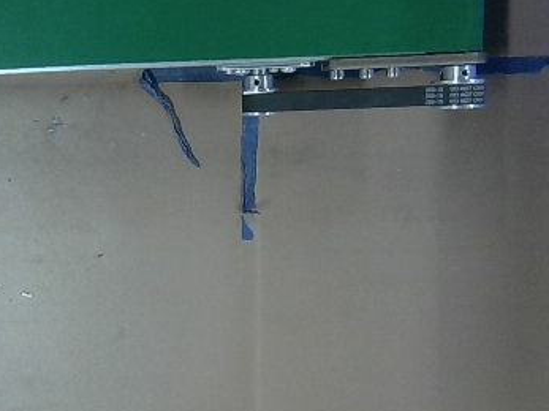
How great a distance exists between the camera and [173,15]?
36.6 cm

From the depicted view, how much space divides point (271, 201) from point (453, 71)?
0.133m

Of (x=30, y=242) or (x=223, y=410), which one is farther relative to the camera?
(x=223, y=410)

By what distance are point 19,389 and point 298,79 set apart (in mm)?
263

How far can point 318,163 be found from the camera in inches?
17.99

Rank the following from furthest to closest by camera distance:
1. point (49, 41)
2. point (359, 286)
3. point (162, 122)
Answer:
point (359, 286)
point (162, 122)
point (49, 41)

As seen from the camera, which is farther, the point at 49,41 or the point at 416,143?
the point at 416,143

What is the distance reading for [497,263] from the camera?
0.479m

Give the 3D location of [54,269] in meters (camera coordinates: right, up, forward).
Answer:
(-0.137, -0.040, 0.449)

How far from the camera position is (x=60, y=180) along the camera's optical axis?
0.441 m

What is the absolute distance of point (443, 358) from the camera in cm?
48.4

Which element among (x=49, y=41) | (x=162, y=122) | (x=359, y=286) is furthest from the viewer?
(x=359, y=286)

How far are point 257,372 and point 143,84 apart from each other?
19.5 centimetres

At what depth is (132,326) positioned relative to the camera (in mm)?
459

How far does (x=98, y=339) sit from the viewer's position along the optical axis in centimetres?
45.8

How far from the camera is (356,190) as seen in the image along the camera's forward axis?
0.462 meters

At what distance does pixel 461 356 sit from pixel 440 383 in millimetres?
22

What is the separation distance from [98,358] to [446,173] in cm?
24.7

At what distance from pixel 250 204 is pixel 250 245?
2.6 centimetres

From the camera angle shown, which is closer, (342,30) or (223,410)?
(342,30)

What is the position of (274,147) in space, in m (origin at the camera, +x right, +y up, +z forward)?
(0.000, 0.035, 0.452)

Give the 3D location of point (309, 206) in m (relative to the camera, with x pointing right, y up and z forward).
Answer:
(0.021, -0.001, 0.460)

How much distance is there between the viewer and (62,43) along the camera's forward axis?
0.361m
